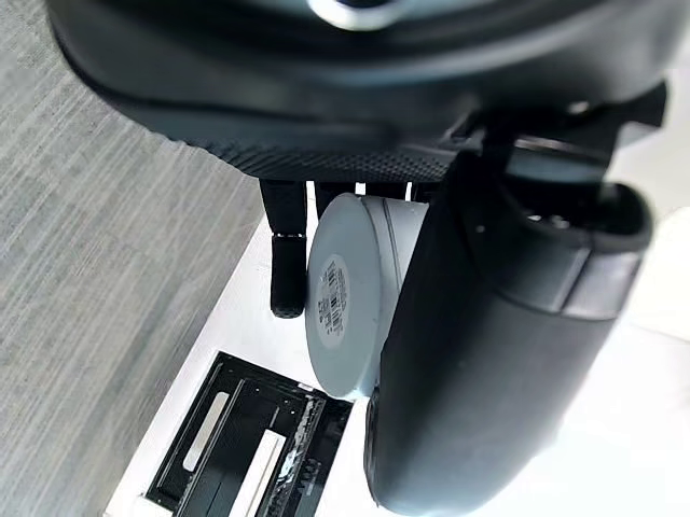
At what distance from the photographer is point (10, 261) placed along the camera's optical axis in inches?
25.89

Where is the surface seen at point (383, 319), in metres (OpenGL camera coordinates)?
(0.006, -0.012, -0.082)

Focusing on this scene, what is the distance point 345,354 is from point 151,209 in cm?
107.0

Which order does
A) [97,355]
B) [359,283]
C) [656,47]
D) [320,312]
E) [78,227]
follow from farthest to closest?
[97,355]
[78,227]
[320,312]
[359,283]
[656,47]

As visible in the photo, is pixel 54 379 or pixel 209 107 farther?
pixel 54 379

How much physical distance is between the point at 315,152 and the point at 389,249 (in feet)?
0.102

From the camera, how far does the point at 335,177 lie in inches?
3.82

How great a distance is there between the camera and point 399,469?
0.066 m

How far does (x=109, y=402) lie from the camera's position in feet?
3.375

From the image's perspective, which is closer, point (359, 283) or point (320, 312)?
point (359, 283)

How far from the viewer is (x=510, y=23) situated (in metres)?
0.035

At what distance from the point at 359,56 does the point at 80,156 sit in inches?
38.07

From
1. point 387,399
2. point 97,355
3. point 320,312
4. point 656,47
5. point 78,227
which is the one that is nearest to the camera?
point 656,47

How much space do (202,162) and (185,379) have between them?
0.831 metres

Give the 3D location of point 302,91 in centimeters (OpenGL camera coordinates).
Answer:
(-0.8, 2.4, -4.3)

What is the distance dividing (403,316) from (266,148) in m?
0.045

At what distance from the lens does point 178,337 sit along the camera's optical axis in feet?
4.137

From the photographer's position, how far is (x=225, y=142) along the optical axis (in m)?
0.060

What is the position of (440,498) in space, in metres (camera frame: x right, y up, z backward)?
(0.016, -0.046, -0.066)

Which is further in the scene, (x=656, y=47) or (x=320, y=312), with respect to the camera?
(x=320, y=312)

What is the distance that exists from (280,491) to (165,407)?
54.9 cm

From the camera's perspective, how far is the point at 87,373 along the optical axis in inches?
36.06

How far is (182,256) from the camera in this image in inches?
44.82
